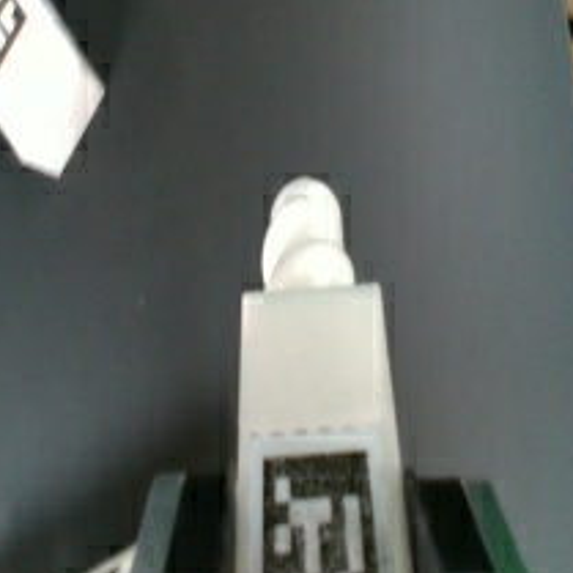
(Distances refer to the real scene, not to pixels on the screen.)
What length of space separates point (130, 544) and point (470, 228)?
17.8 centimetres

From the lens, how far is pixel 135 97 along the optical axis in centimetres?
19.6

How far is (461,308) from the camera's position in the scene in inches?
8.21

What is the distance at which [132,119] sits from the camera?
0.195 meters

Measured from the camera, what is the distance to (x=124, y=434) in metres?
0.196

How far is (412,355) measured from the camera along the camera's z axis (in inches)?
8.14

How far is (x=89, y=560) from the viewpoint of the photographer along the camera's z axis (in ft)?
0.640

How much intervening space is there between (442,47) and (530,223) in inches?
2.54

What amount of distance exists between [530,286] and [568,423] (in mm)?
43

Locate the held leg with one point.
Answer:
[313, 387]

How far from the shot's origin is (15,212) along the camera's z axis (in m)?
0.191

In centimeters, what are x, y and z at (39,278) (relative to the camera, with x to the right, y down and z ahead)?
(-10.8, -0.2, 19.2)

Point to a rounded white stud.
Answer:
(308, 237)

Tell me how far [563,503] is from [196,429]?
0.179 meters

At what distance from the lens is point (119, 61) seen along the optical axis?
0.195 metres

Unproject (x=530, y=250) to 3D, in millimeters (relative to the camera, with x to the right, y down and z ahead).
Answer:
(119, -10, 211)
